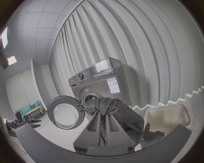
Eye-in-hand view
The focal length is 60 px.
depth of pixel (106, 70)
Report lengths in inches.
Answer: 13.6 inches
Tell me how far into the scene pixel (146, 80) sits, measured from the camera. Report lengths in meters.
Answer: 0.683 meters
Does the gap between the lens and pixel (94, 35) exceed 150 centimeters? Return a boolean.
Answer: False
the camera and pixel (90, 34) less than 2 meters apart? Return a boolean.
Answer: True
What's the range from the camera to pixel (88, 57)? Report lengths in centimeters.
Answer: 105.4 centimeters
